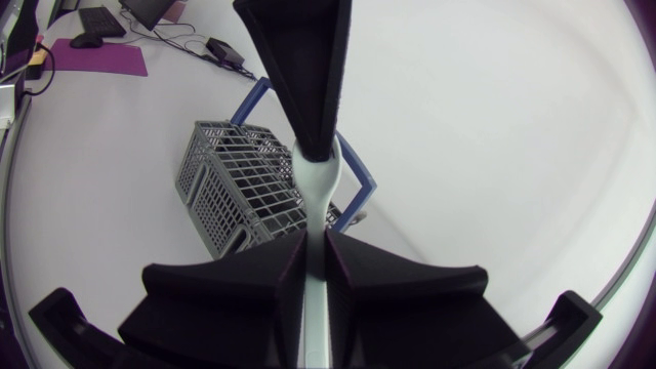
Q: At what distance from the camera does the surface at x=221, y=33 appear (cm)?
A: 116.7 centimetres
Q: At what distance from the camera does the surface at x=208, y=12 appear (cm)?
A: 126.0 centimetres
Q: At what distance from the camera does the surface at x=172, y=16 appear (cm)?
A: 143.3 centimetres
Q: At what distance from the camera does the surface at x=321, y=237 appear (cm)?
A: 10.0 centimetres
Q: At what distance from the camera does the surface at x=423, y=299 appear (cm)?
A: 3.8 centimetres
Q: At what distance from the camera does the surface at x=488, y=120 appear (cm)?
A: 56.8 centimetres
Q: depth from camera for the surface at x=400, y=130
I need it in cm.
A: 72.2 centimetres
